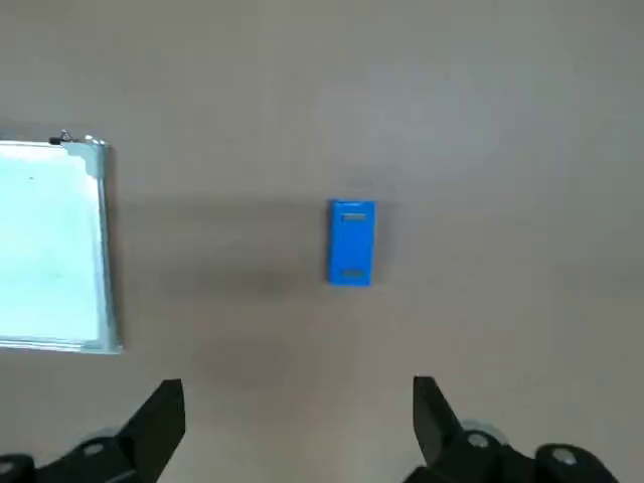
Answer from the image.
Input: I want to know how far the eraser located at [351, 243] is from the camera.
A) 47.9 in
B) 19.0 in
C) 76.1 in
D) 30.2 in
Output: B
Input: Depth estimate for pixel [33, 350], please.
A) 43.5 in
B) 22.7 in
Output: B
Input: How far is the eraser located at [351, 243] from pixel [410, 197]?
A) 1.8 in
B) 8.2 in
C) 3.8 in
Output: C
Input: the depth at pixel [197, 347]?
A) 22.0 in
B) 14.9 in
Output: A
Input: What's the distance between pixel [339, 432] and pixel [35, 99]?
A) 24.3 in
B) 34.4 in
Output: A
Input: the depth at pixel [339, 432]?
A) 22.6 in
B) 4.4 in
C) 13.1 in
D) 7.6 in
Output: A
